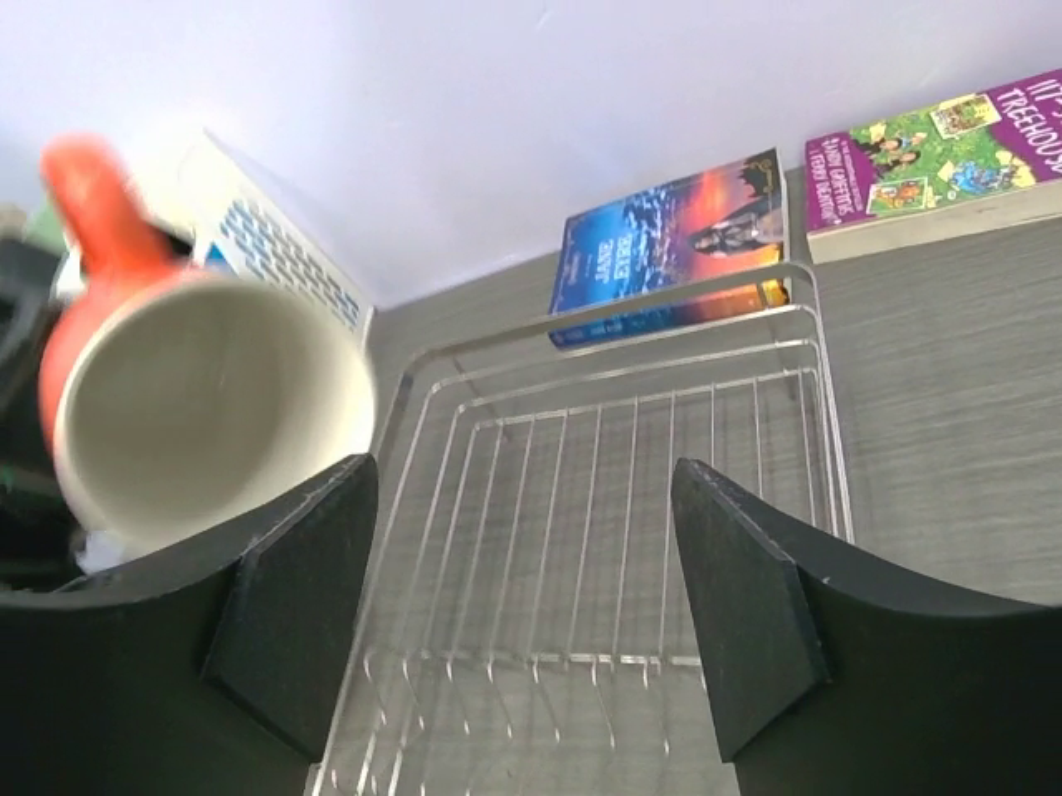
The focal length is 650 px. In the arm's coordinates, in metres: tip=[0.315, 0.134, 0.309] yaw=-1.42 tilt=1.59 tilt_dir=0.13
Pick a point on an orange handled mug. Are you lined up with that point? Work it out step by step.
Orange handled mug: pixel (201, 390)
Going straight down, the gripper lands at: (807, 749)
Gap right in the image ≈ -0.090 m
Gap up in the image ≈ 0.042 m
Image right, in the arm's axes = (cos(yaw), sin(yaw)) = (cos(-1.42), sin(-1.42)) = (0.150, -0.989)
Image up, in the arm's axes = (-sin(yaw), cos(yaw)) = (0.989, 0.150)
Move = gap right × image right + gap up × image up = -0.090 × (0.150, -0.989) + 0.042 × (0.989, 0.150) = (0.028, 0.095) m
Target = tip + move = (0.315, 0.134) + (0.028, 0.095) = (0.343, 0.229) m
Distance to move = √(0.028² + 0.095²) = 0.099 m
Lined up (within 0.02 m)? 0.099 ≥ 0.02, so no
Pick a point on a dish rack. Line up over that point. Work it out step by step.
Dish rack: pixel (525, 662)
Going straight down, the gripper lands at: (807, 749)
Gap right in the image ≈ -0.167 m
Gap up in the image ≈ 0.073 m
Image right, in the arm's axes = (cos(yaw), sin(yaw)) = (cos(-1.42), sin(-1.42)) = (0.150, -0.989)
Image up, in the arm's axes = (-sin(yaw), cos(yaw)) = (0.989, 0.150)
Move = gap right × image right + gap up × image up = -0.167 × (0.150, -0.989) + 0.073 × (0.989, 0.150) = (0.047, 0.176) m
Target = tip + move = (0.315, 0.134) + (0.047, 0.176) = (0.362, 0.310) m
Distance to move = √(0.047² + 0.176²) = 0.182 m
Lined up before moving (within 0.02 m)? 0.182 ≥ 0.02, so no
